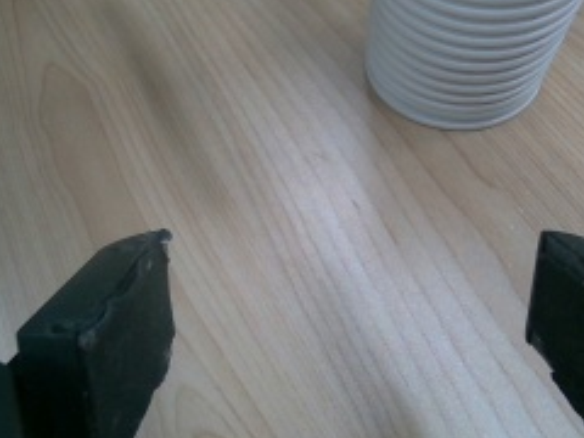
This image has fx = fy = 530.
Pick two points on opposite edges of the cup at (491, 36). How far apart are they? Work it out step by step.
Real size ≈ 6.7 cm
Opposite edges: (368, 36), (563, 36)
Apparent size = 563 - 368 = 195 px
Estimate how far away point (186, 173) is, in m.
0.203
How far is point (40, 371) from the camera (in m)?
0.065
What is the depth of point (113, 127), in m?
0.215
